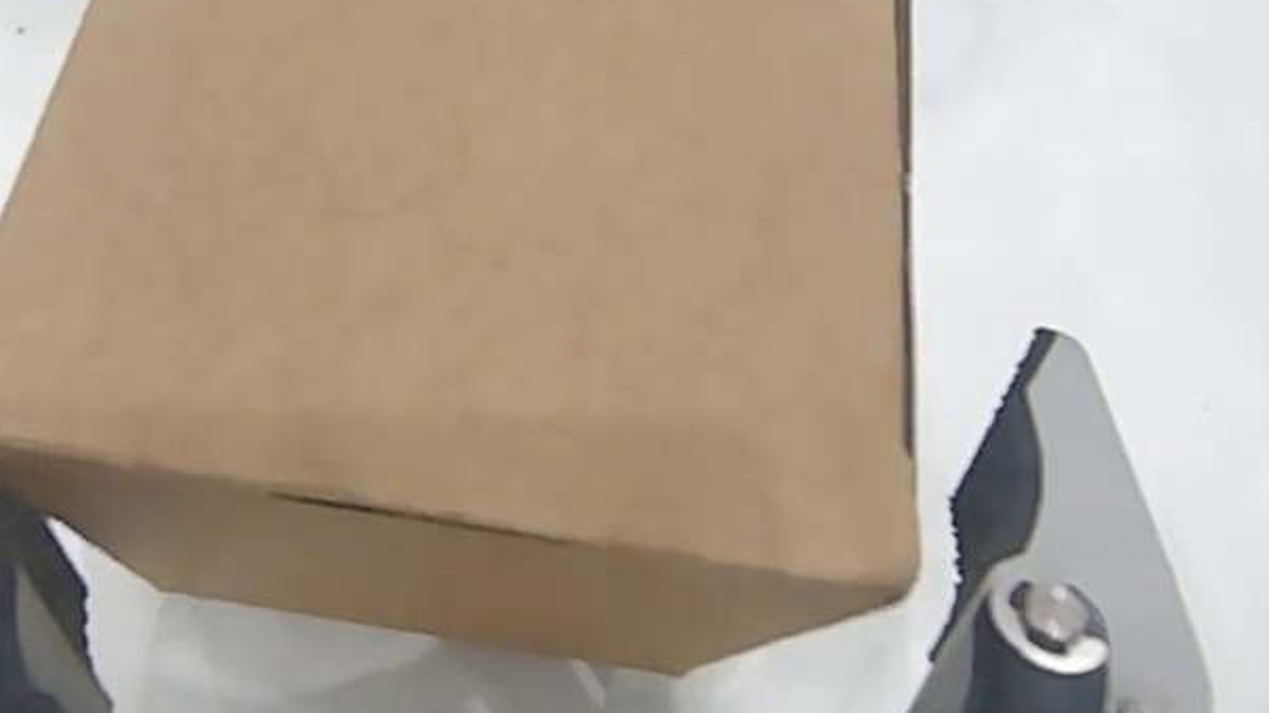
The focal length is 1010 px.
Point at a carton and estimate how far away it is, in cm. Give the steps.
Pixel: (447, 261)
Edges: (49, 105), (907, 260)
Size in the image = √((907 − 49)² + (260 − 105)²) = 872 px
Actual size ≈ 8.2 cm
Distance = focal length × actual size / size in the image = 1010 × 8.2 / 872 = 9.5 cm
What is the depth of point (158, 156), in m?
0.09
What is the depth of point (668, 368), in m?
0.09
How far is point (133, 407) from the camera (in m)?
0.08
